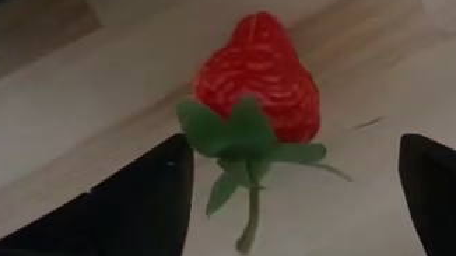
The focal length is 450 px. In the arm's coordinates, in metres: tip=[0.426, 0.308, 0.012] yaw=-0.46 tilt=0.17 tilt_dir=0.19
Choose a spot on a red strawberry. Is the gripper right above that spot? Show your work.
Red strawberry: at (258, 88)
Spot straight below the gripper: (299, 158)
Error right in the picture: about -0.011 m
Error up in the picture: about 0.020 m
Picture right, in the arm's axes = (cos(yaw), sin(yaw)) = (cos(-0.46), sin(-0.46)) = (0.896, -0.444)
Picture up, in the arm's axes = (-sin(yaw), cos(yaw)) = (0.444, 0.896)
Move = error right * picture right + error up * picture up = -0.011 * (0.896, -0.444) + 0.020 * (0.444, 0.896) = (-0.001, 0.023) m
Goal = tip + move = (0.426, 0.308) + (-0.001, 0.023) = (0.425, 0.331) m
Length of the move = sqrt((-0.001)^2 + 0.023^2) = 0.023 m
Lined up (within 0.02 m)? 0.023 >= 0.02, so no
